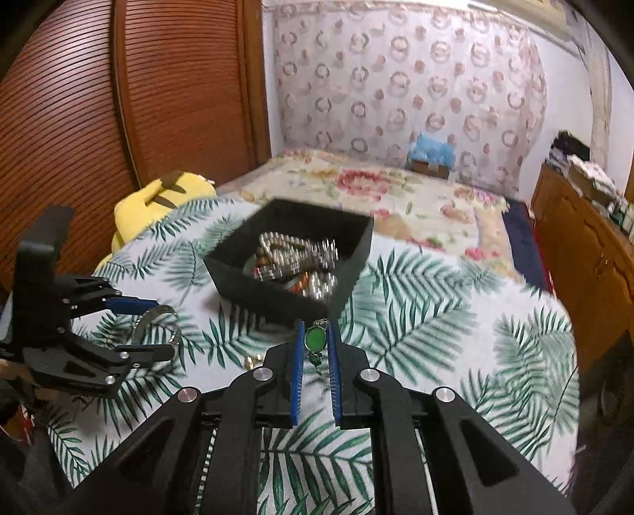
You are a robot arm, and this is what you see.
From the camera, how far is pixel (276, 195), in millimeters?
Approx. 1016 mm.
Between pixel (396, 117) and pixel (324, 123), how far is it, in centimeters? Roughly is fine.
Approx. 63 cm.
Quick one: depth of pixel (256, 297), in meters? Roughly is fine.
Approx. 0.21 m.
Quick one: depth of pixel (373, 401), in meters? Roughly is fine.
Approx. 0.07 m.
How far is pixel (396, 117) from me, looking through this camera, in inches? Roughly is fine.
Approx. 64 in.
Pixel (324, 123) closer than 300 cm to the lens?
Yes.
